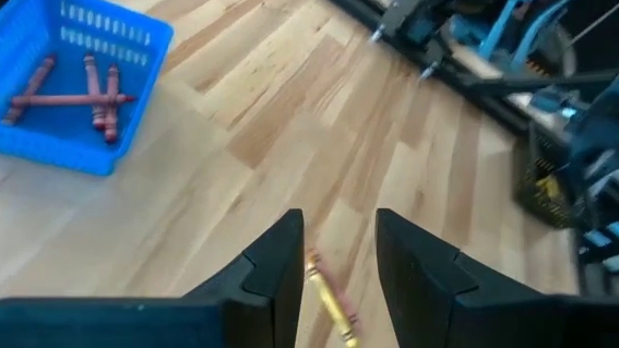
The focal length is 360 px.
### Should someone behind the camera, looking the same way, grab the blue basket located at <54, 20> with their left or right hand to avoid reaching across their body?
left

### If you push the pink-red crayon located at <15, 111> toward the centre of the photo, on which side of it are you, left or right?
left

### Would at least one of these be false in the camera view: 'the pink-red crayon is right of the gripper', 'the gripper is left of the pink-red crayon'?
yes

